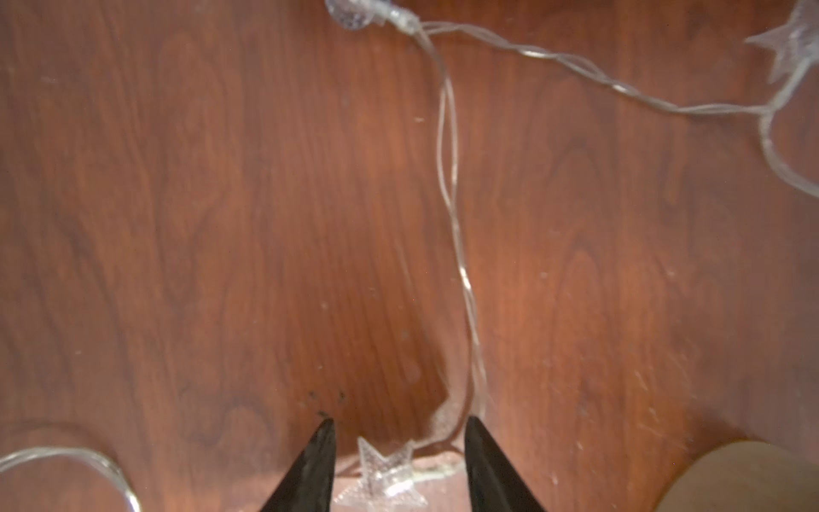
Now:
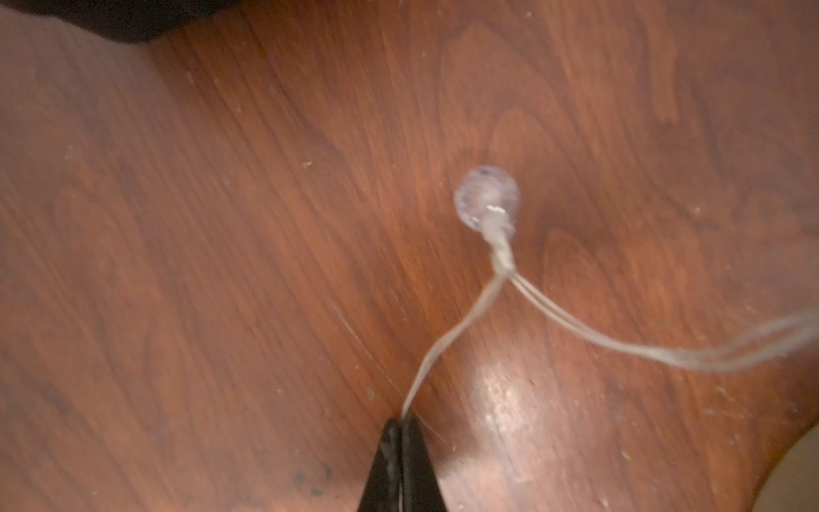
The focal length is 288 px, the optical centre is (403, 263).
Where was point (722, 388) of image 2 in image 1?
[653, 410]
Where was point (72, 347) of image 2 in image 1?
[119, 189]
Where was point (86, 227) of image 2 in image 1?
[189, 81]
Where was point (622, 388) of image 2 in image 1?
[591, 390]
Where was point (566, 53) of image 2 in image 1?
[624, 128]
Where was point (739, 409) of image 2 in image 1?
[659, 428]
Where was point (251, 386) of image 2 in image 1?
[297, 292]
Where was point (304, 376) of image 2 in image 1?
[351, 299]
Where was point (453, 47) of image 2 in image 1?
[555, 86]
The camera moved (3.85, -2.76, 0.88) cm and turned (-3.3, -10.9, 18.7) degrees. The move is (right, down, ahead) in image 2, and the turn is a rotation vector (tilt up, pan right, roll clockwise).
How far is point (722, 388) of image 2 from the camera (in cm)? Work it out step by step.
Match in image 1: (653, 410)
Lens distortion: small, but non-square pixels can throw off triangulation
Depth ≈ 9.6 cm
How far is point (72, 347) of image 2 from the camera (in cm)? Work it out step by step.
Match in image 1: (119, 189)
Lens distortion: small
Corrected for the turn = (119, 189) rotated by (3.3, 10.9, -18.7) degrees = (200, 258)
Disparity in x = 200 - 72 = 128 px
Pixels from centre = 200 - 403 = -203 px
Depth = (focal length × move right - pixels from centre × move ahead) / disparity = (288 × 3.85 - (-203) × 0.88) / 128 = (1108.8 - (-178.64)) / 128 = 1287.44 / 128 = 10.1 cm
